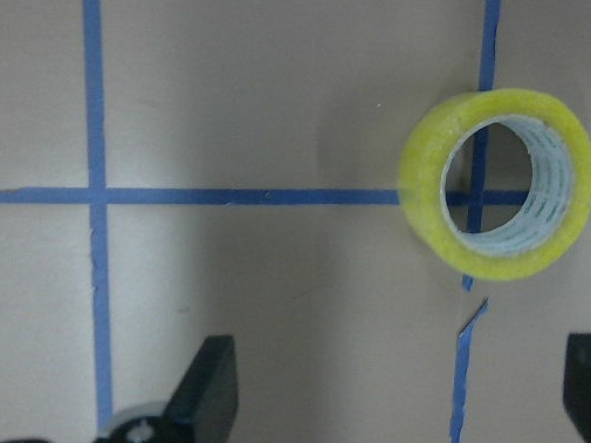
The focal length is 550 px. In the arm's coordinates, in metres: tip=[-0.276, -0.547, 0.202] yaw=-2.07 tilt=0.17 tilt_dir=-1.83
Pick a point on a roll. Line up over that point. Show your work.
Roll: pixel (509, 252)
Spot straight below the gripper: (333, 226)
Offset right in the picture ≈ 0.100 m
Offset up in the picture ≈ -0.012 m
Picture right, in the arm's axes = (cos(yaw), sin(yaw)) = (cos(-2.07), sin(-2.07)) = (-0.479, -0.878)
Picture up, in the arm's axes = (-sin(yaw), cos(yaw)) = (0.878, -0.479)
Move = offset right · picture right + offset up · picture up = 0.100 · (-0.479, -0.878) + (-0.012) · (0.878, -0.479) = (-0.058, -0.082) m
Target = tip + move = (-0.276, -0.547) + (-0.058, -0.082) = (-0.334, -0.629) m
Distance to move = √((-0.058)² + (-0.082)²) = 0.100 m
Lined up before the move (within 0.02 m)? 0.100 ≥ 0.02, so no
